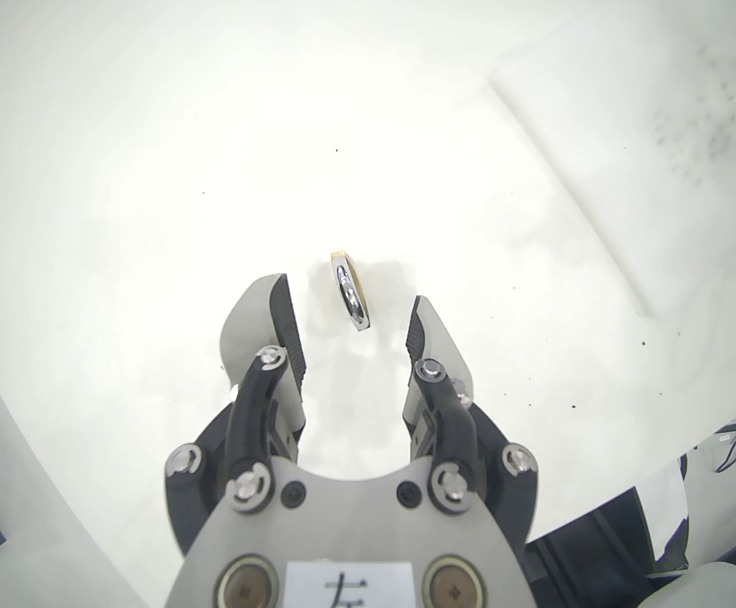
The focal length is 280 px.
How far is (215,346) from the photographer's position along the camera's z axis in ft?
0.60

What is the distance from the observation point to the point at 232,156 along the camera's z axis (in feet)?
0.55

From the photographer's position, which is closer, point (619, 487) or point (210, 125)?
point (210, 125)

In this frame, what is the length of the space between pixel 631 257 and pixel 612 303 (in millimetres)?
32

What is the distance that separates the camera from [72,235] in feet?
0.57

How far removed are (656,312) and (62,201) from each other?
1.366ft

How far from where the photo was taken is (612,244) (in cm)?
17.3

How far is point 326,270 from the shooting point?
17.7 cm

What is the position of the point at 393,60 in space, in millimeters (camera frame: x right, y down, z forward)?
(21, -149, 161)

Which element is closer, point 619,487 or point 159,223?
point 159,223

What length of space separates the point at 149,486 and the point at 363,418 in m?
0.17

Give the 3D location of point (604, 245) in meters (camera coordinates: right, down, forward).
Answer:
(0.164, -0.039, 0.175)

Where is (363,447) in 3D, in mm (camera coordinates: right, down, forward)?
(4, 101, 193)

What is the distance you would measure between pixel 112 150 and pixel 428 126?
0.663 ft

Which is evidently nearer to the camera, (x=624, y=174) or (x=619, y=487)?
(x=624, y=174)

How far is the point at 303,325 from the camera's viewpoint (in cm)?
18.1

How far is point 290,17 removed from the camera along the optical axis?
0.518 feet

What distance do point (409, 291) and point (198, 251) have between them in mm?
138

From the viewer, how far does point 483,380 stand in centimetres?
18.7

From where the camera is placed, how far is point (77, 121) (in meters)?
0.16

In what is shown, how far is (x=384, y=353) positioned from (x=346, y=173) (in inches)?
4.62
